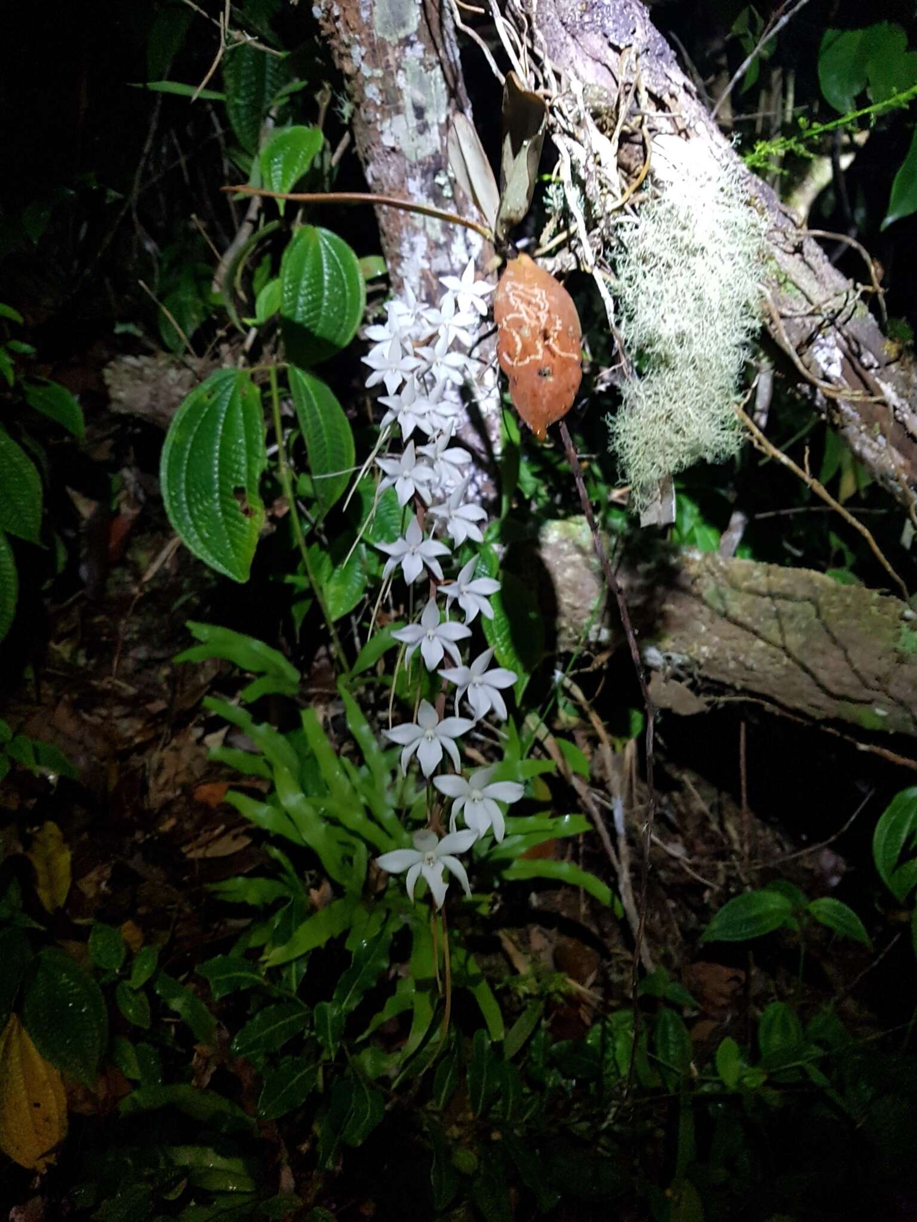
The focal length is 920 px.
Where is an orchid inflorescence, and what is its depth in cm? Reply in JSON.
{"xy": [422, 549], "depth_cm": 42.8}
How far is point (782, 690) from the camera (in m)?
0.601
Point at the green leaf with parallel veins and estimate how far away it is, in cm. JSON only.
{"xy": [218, 472], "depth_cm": 54.3}
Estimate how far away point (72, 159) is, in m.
0.737
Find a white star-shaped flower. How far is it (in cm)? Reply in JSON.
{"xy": [430, 861], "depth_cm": 42.7}
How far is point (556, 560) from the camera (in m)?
0.626
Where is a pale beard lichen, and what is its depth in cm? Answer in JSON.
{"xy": [685, 315], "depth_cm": 50.9}
